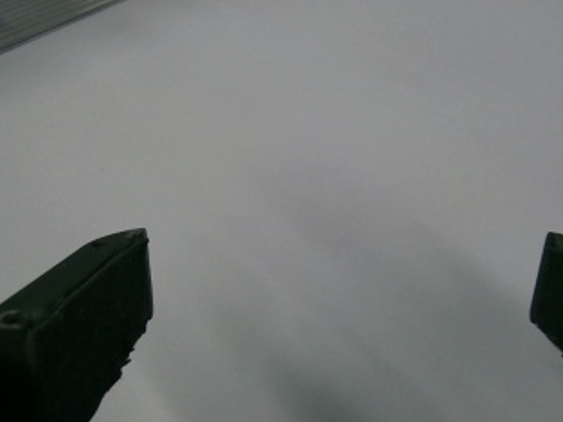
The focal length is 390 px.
Operator: Answer this for the image: pixel (x=153, y=386) closer to the camera than pixel (x=409, y=103)? (yes/no)
Robot: yes
Operator: Hey, which is nearer the camera, pixel (x=114, y=302) or pixel (x=394, y=185)?
Robot: pixel (x=114, y=302)
Operator: What's the distance between pixel (x=409, y=103) and pixel (x=155, y=223) in cm? Digits only.
Robot: 15.0
Operator: Pixel (x=380, y=219) is how far from the camera in cm? Digits only.
Robot: 17.2
Operator: Estimate the true distance between pixel (x=405, y=133) and pixel (x=394, y=185). Report lengths in cm. Digits only.
Robot: 3.7
Operator: How far into the scene is pixel (x=155, y=223), counting from the camera in cm? Digits only.
Robot: 18.6
Operator: Please give distance of pixel (x=114, y=302) from pixel (x=153, y=386). Report lengths in cm. Digits only.
Robot: 8.1
Operator: Could you estimate how far pixel (x=405, y=133) is from the camera in cm? Digits only.
Robot: 20.3
